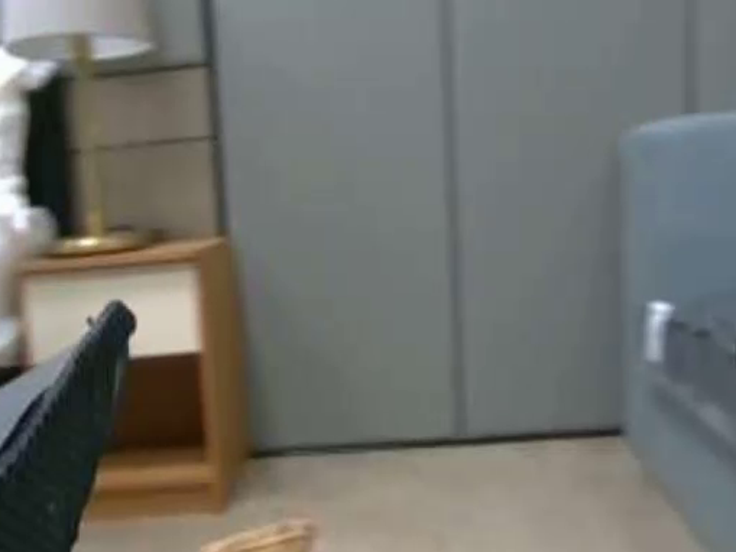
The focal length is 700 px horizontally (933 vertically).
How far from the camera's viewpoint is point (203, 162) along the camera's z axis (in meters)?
1.709

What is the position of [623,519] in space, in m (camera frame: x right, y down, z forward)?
(0.497, 0.355, 1.329)

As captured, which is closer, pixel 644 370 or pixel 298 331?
pixel 644 370

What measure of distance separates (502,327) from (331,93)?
59.3 centimetres

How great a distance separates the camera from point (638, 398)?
1.545 m

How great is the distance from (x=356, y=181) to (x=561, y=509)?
74.5 centimetres

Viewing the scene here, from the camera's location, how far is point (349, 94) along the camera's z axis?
169.9cm

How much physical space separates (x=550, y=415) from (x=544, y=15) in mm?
727

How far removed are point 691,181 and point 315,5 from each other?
88.9 cm

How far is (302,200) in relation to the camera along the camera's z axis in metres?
1.724

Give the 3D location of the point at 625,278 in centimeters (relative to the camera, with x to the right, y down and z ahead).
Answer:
(59.5, 0.5, 161.7)

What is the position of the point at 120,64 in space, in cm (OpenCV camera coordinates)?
(-58.2, -37.1, 170.3)

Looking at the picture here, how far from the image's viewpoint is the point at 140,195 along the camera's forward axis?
171.8 centimetres

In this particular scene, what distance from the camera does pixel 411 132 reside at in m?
1.701

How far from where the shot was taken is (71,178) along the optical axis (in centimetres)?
172.4

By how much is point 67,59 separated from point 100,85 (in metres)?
0.085

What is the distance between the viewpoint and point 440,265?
5.669 feet

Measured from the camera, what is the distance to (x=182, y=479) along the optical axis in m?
1.529

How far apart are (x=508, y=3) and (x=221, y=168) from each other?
735 millimetres

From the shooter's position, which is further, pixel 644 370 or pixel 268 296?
pixel 268 296
